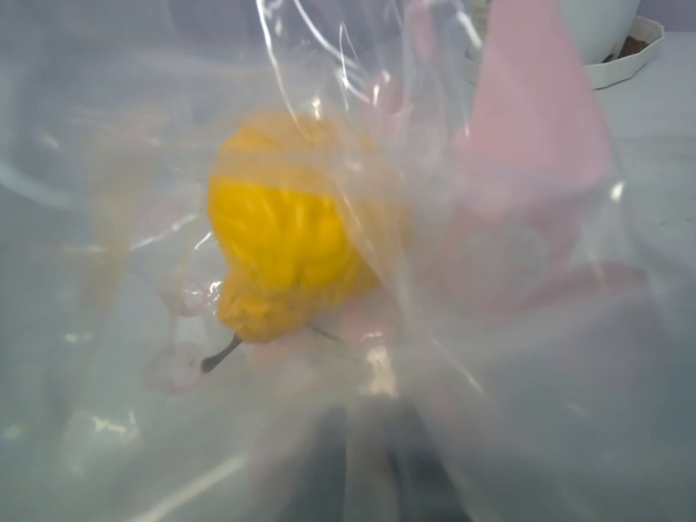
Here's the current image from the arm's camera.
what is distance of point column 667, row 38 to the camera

10.4 inches

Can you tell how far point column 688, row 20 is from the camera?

11.0 inches

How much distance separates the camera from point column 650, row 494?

3.1 inches

